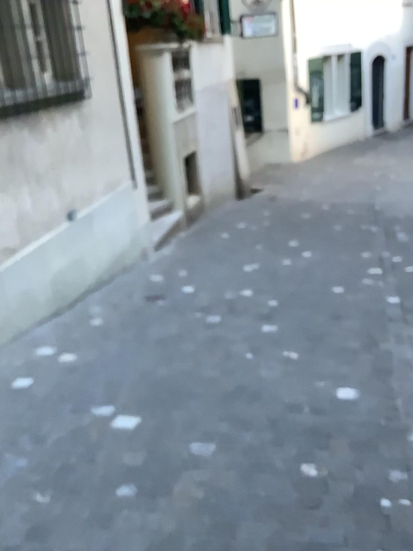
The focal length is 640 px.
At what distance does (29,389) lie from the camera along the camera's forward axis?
328cm

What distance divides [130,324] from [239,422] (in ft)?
5.64

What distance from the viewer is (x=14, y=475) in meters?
2.43

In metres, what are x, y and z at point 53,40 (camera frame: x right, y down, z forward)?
(-1.12, -1.72, 4.80)

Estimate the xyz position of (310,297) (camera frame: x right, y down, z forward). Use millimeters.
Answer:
(774, 166, 4706)

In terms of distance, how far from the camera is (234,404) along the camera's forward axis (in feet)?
9.77

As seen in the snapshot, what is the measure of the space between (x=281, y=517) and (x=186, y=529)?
0.31 meters

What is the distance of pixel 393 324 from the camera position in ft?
13.3

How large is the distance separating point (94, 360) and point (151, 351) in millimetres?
332

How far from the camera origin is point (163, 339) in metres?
3.99

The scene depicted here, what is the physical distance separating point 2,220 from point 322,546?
9.63ft

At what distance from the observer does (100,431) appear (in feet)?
9.08

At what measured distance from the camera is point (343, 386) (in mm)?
3125

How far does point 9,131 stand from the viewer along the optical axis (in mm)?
4144

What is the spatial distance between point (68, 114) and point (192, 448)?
10.7 ft

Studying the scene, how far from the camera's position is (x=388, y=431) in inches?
104

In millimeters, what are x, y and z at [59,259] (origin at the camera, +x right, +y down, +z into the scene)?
(-1086, -117, 4786)
